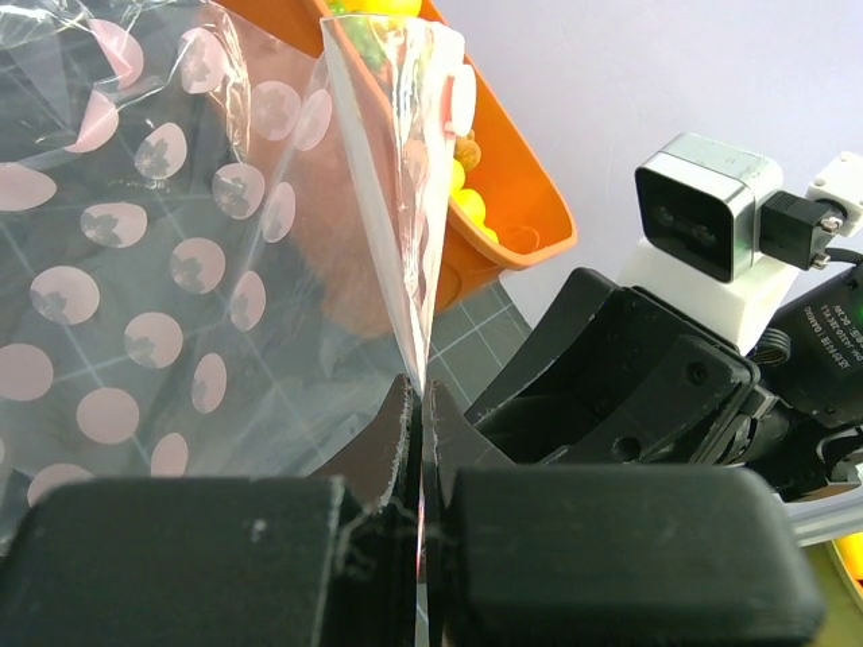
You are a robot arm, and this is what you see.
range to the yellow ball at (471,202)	0.462 metres
